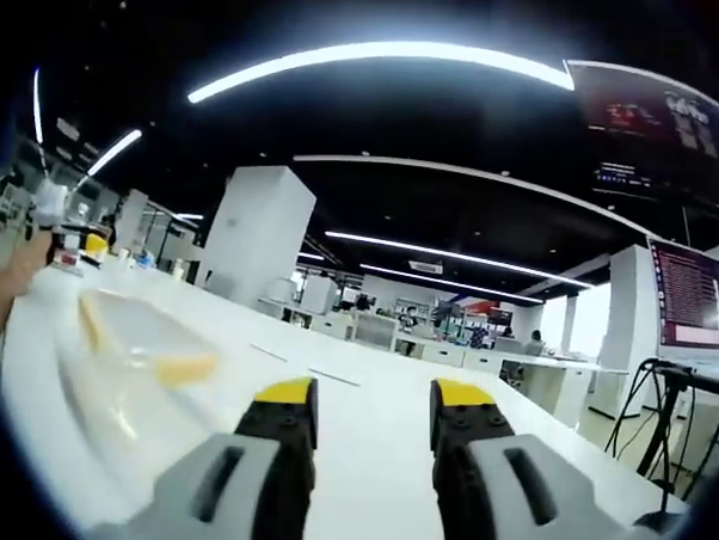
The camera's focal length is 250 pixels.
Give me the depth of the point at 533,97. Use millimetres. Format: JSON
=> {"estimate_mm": 1325}
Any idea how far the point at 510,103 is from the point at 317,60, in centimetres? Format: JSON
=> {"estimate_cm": 165.6}
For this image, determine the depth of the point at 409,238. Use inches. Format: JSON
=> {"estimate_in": 186.4}
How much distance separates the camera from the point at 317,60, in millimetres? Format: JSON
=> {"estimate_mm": 1493}
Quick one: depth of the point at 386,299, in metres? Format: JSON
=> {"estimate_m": 4.952}
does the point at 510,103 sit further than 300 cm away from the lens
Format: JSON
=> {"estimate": false}
